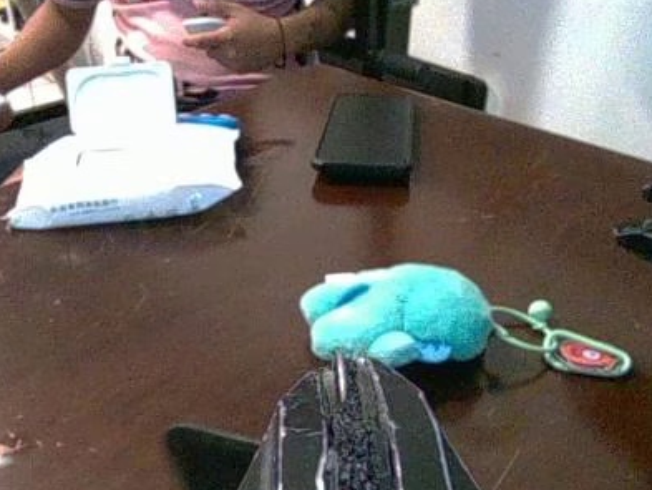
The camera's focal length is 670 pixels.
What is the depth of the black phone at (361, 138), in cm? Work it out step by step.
Real size ≈ 7.3 cm
Opposite edges: (321, 136), (413, 141)
Apparent size = √((413 - 321)² + (141 - 136)²) = 92 px
Depth = focal length × real size / apparent size = 670 × 7.3 / 92 = 53.2 cm
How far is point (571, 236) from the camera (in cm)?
44.0
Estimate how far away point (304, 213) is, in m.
0.485
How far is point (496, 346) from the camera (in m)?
0.362
